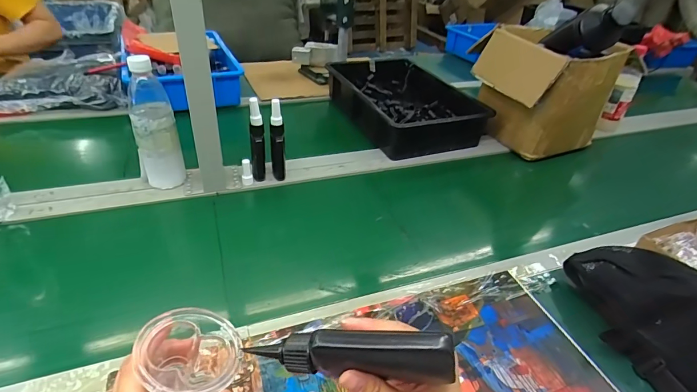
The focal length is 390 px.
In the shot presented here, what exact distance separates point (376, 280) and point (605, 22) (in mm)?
861

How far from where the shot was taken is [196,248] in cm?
83.3

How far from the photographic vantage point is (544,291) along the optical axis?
1.863 feet

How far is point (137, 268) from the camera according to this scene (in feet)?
2.587

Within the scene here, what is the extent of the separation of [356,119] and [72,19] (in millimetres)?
1613

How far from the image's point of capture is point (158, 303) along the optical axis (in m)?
0.840

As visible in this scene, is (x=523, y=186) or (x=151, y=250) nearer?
(x=151, y=250)

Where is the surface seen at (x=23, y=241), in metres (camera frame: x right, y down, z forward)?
(-0.538, 0.075, 0.642)

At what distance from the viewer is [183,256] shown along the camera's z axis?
0.827m

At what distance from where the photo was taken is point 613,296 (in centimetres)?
52.0

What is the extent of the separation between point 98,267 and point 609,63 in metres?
1.086

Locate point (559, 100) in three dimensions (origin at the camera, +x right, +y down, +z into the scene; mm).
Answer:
(437, -198, 805)

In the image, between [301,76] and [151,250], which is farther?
[301,76]

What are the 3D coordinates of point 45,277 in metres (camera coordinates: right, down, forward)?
(-0.541, 0.145, 0.692)

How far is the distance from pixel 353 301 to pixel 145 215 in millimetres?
463

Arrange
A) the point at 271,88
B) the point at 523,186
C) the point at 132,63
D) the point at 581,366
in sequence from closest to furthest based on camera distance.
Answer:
1. the point at 581,366
2. the point at 132,63
3. the point at 523,186
4. the point at 271,88

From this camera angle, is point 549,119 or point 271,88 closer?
point 549,119

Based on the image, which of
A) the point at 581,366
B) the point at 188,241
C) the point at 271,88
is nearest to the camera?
the point at 581,366

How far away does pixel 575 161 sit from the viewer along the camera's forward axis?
0.987 meters

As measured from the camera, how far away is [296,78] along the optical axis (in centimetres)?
120.2

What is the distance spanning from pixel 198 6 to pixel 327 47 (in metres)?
0.670

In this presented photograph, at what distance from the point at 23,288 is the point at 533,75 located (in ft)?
3.458

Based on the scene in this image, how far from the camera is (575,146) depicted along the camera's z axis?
90.5 centimetres
